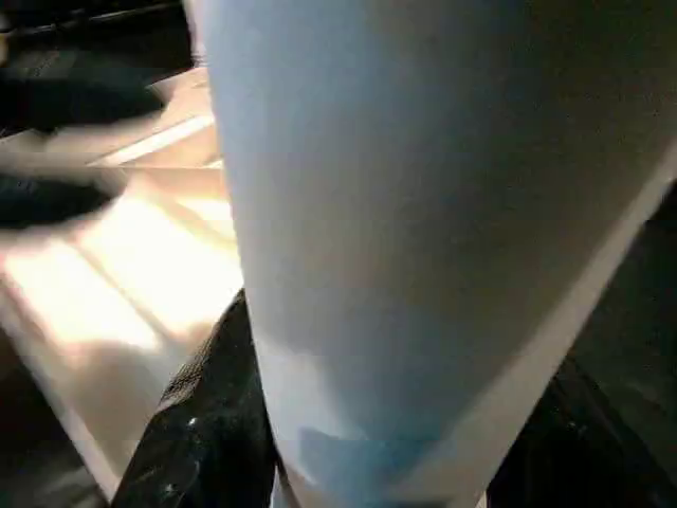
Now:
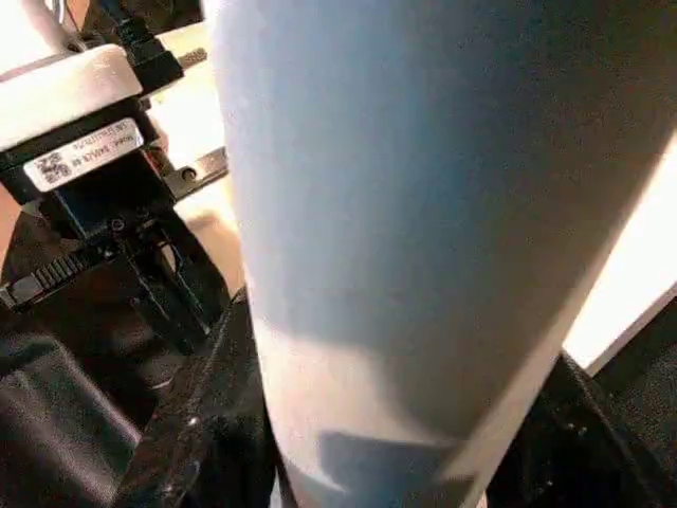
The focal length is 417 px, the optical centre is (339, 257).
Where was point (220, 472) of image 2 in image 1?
on the gripper
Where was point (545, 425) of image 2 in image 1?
on the gripper
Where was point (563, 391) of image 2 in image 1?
on the gripper
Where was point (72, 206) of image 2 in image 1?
out of view
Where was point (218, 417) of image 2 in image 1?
on the gripper
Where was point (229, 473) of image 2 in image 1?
on the gripper
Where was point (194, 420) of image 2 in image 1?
on the gripper
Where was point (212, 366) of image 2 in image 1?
on the gripper
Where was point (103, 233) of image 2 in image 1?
out of view
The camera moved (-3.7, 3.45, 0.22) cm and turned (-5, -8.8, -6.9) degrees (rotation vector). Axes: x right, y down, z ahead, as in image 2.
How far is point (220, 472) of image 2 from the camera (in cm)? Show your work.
Same point in image 1: it moves with the camera, so can't triangulate
Depth by eye ≈ 6.2 cm
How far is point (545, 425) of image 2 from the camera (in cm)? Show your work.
Same point in image 1: it moves with the camera, so can't triangulate
Depth by eye ≈ 6.8 cm
